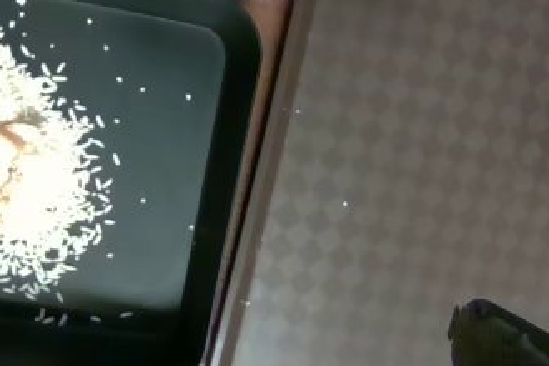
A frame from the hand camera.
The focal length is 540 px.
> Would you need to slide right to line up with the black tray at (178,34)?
No
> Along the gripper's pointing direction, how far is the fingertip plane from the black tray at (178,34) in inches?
8 inches ahead.
